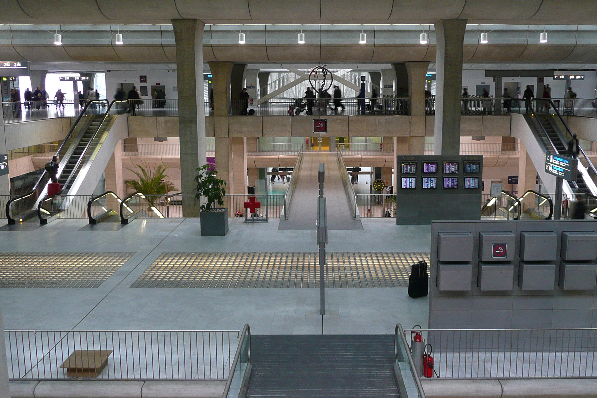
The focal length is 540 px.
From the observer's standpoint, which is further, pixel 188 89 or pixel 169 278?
pixel 188 89

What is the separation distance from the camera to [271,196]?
19506 millimetres

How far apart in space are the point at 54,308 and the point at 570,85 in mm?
40683

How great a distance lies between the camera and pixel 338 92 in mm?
31397

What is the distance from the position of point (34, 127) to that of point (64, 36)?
444cm

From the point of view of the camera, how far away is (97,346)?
31.0 feet

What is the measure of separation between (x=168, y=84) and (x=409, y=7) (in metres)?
27.1

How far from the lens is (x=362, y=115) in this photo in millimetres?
28792

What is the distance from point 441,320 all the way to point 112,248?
31.7 feet

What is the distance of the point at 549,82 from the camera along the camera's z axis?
132 feet

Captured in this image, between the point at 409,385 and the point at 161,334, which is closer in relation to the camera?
the point at 409,385

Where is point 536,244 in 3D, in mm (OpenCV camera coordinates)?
(3916, 740, 8789)

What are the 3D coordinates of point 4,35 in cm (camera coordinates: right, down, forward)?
(-1350, -752, 2530)

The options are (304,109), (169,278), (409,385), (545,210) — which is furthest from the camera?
(304,109)

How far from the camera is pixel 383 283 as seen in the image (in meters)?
12.1

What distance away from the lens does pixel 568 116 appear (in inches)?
1074

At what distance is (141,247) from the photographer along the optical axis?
50.3 feet

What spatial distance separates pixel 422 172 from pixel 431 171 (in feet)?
0.93

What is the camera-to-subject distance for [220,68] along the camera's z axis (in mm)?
28743

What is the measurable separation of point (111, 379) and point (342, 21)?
13512 millimetres

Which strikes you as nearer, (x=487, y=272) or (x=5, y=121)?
(x=487, y=272)

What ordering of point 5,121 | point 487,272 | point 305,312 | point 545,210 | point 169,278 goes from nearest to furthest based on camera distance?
point 487,272, point 305,312, point 169,278, point 545,210, point 5,121

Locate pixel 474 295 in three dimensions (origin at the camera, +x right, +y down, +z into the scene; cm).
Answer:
(298, 164, 913)
